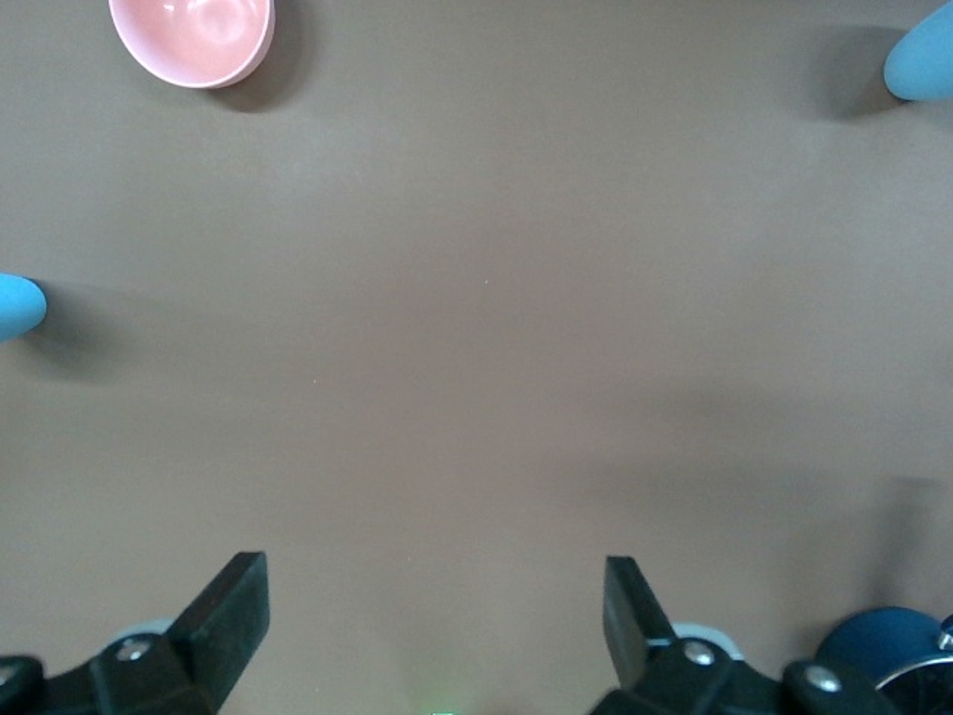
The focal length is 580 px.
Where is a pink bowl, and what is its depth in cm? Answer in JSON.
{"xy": [194, 43], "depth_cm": 51.7}
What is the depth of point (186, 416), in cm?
60.7
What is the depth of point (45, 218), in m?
0.570
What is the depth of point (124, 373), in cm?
60.0
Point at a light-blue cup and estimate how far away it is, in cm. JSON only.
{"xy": [21, 297], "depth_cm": 55.2}
